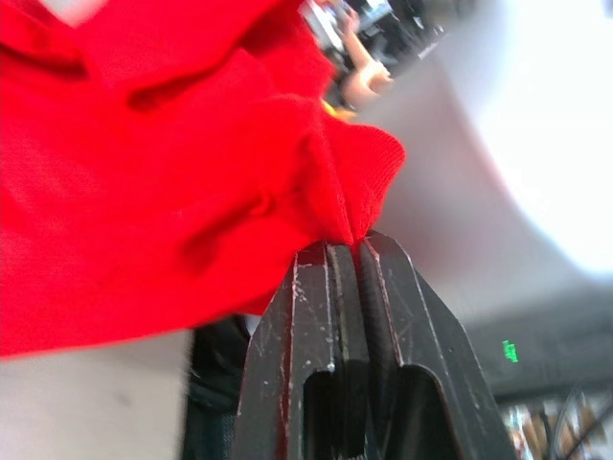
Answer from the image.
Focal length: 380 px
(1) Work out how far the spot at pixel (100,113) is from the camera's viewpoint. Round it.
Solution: Its depth is about 15 centimetres.
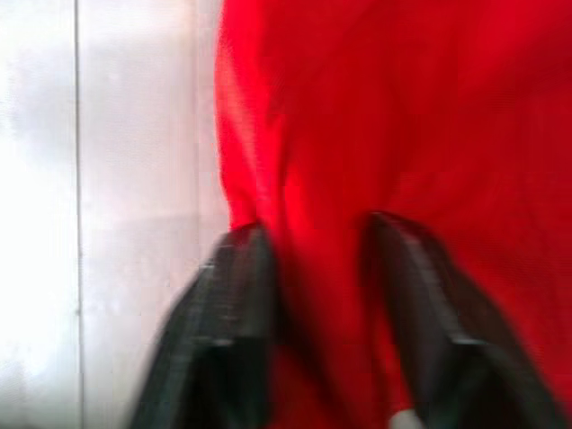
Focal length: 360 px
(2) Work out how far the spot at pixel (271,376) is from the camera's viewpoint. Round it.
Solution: Its depth is about 7 centimetres.
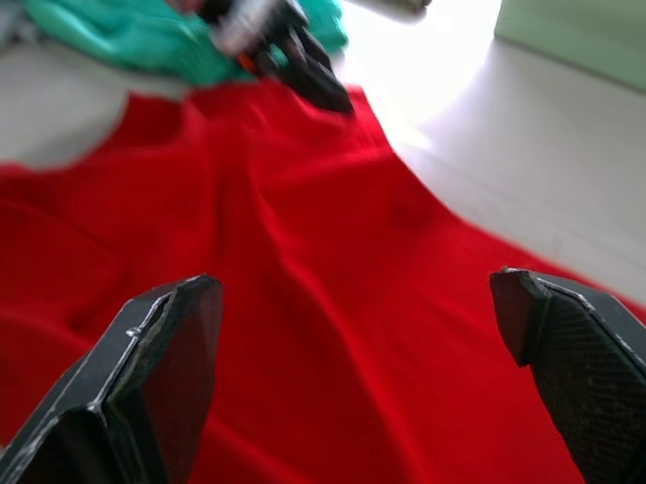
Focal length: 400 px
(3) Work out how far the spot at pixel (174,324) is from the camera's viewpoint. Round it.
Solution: Its depth is about 7 centimetres.
